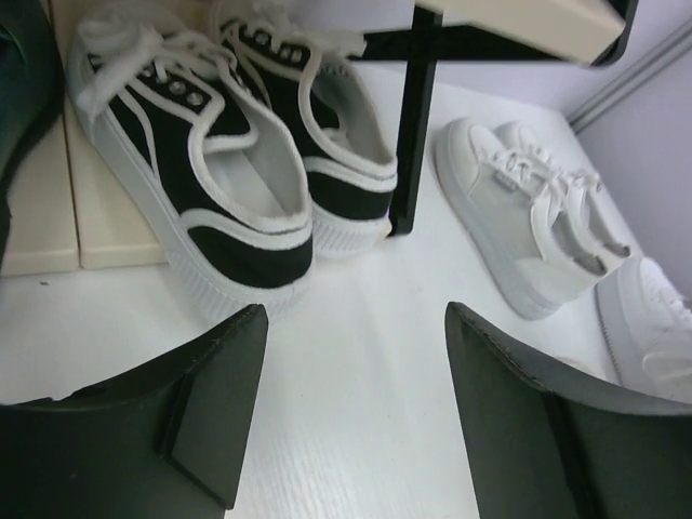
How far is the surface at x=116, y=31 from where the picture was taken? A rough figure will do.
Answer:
24 cm.
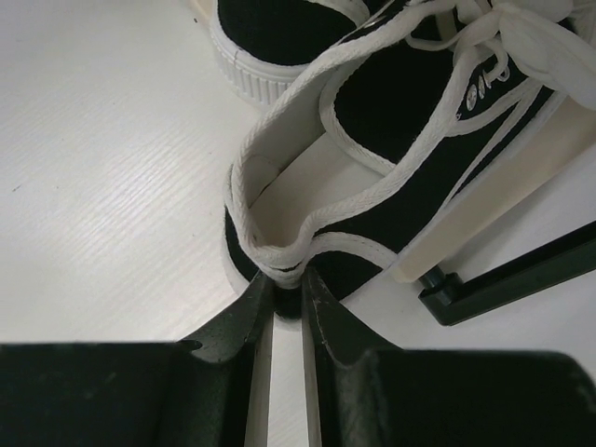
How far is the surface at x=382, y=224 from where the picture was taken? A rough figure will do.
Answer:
13 cm.
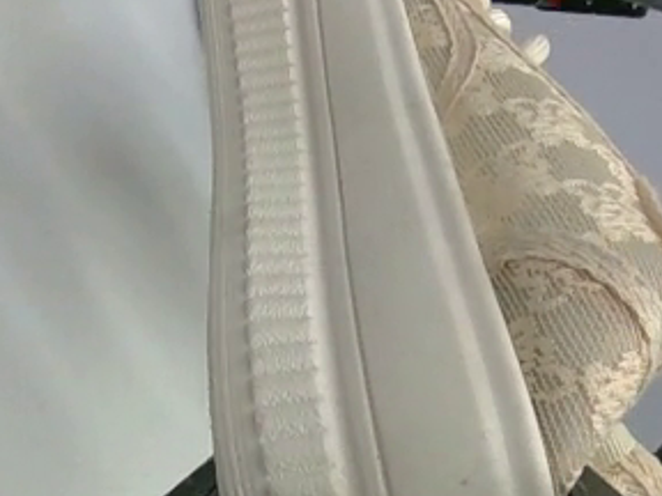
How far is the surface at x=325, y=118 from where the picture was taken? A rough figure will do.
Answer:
13 cm.
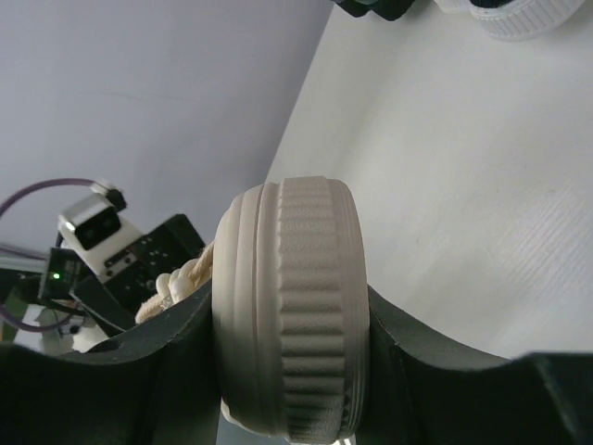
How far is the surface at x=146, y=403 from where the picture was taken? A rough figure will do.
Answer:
6 cm.
